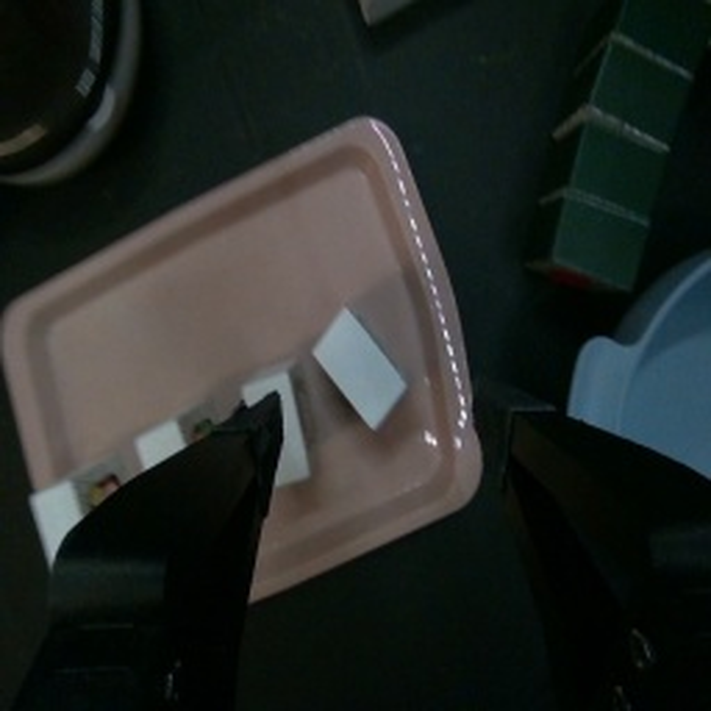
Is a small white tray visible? No.
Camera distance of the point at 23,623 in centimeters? 26.2 cm.
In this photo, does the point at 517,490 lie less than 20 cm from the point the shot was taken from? Yes.
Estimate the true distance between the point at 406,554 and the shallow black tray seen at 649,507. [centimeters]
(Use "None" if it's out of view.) None
